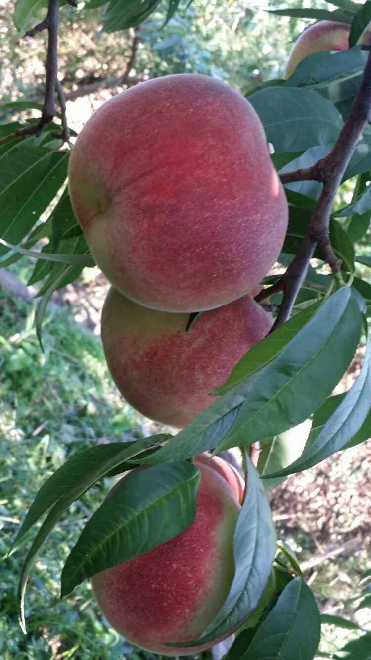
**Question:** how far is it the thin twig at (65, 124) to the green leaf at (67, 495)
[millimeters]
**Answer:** Roughly 176 millimeters.

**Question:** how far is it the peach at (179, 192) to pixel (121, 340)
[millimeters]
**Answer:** Roughly 74 millimeters.

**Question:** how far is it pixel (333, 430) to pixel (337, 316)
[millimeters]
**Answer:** Roughly 37 millimeters.

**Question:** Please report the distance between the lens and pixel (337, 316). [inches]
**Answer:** I'd say 12.7 inches.

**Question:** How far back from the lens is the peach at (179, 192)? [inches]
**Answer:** It's 12.8 inches away.

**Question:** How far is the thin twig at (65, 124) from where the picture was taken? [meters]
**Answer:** 0.452 meters or so.

